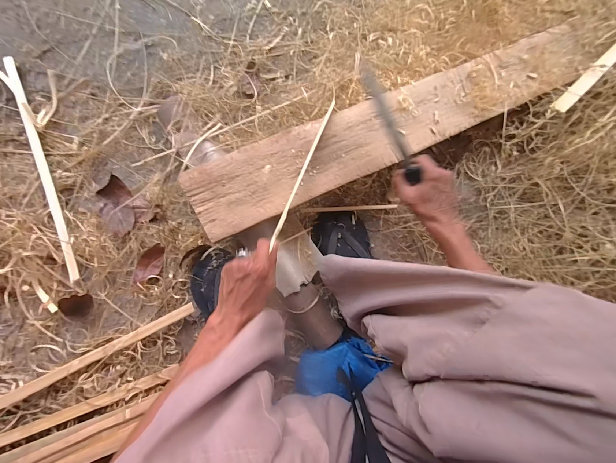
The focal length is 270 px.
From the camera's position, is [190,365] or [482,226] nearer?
[190,365]

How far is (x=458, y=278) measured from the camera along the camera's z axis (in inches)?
9.13

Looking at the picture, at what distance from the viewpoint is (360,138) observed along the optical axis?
1.641 ft

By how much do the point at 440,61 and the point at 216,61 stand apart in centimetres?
45.8

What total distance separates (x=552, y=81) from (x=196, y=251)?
0.799 metres

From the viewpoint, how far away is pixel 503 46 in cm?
56.9

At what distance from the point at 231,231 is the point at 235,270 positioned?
9.0cm

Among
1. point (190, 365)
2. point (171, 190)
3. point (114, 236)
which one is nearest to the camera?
point (190, 365)

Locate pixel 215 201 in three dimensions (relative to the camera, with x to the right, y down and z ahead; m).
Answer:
(-0.152, -0.049, 0.451)

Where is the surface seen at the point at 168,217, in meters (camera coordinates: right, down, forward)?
(-0.282, -0.029, 0.553)

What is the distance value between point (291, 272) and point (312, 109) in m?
0.337

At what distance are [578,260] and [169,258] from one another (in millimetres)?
799

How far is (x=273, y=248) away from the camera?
41.9 cm

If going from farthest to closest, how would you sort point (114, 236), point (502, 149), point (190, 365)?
1. point (502, 149)
2. point (114, 236)
3. point (190, 365)

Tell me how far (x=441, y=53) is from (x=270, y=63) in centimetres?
35.5

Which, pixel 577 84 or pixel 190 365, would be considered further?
pixel 577 84

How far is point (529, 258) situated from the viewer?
58.6cm

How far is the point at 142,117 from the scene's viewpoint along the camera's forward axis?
0.553 meters

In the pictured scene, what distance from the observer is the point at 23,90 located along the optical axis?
51.8cm

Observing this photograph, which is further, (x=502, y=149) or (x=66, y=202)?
(x=502, y=149)

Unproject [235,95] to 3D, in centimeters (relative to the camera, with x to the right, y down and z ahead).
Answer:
(-15.3, -28.8, 58.0)

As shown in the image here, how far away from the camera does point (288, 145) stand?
0.475 metres

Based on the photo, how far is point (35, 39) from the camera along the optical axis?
53.1cm
